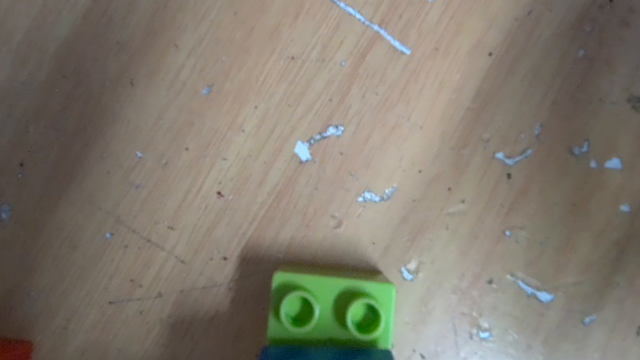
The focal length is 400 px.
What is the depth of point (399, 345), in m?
0.12
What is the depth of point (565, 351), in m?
0.12
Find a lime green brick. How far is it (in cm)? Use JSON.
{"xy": [328, 306], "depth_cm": 9.6}
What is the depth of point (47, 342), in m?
0.12
